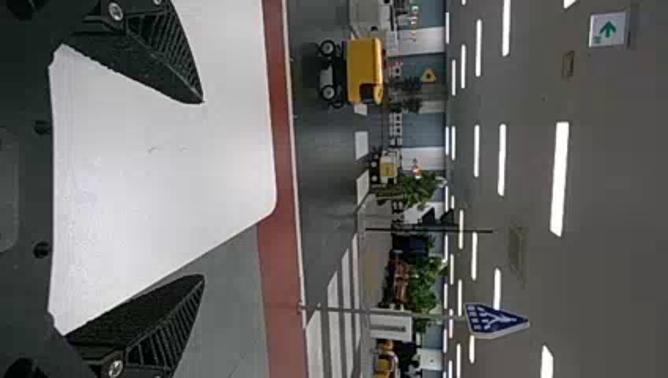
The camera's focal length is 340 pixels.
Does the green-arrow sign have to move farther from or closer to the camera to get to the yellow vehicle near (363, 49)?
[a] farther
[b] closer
a
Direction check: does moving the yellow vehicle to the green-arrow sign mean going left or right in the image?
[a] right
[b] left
a
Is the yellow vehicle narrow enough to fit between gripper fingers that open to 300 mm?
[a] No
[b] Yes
a
